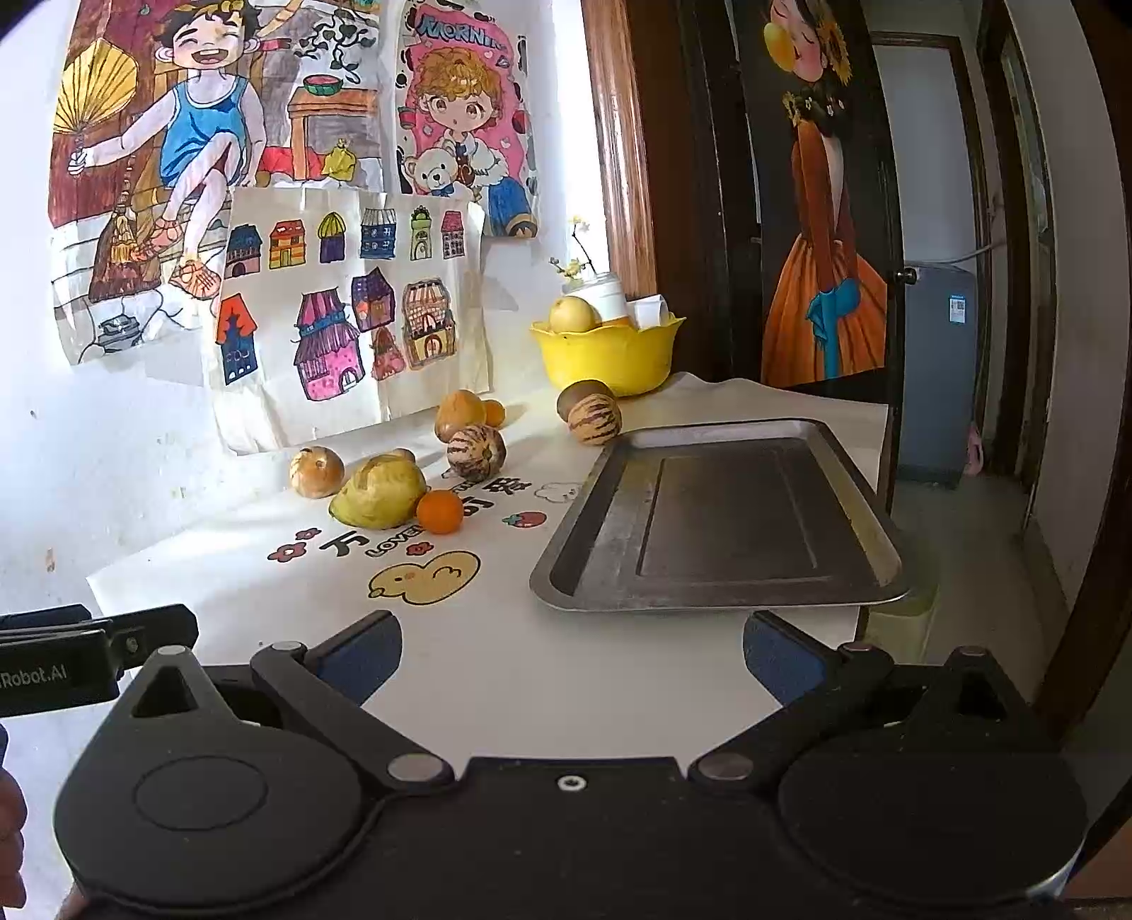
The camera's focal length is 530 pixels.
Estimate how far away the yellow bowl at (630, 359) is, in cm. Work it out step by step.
True size ≈ 16.5 cm
Opposite edges: (543, 361), (672, 356)
Size in the image = sqrt((672 - 543)^2 + (361 - 356)^2) = 129 px
Distance = focal length * true size / size in the image = 530 * 16.5 / 129 = 67.8 cm
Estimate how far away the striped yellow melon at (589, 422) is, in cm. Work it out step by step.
True size ≈ 5.0 cm
Opposite edges: (570, 430), (619, 410)
Size in the image = sqrt((619 - 570)^2 + (430 - 410)^2) = 53 px
Distance = focal length * true size / size in the image = 530 * 5.0 / 53 = 50.0 cm
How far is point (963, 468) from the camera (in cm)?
167.8
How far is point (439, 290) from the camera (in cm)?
58.3
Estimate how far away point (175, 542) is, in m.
0.355
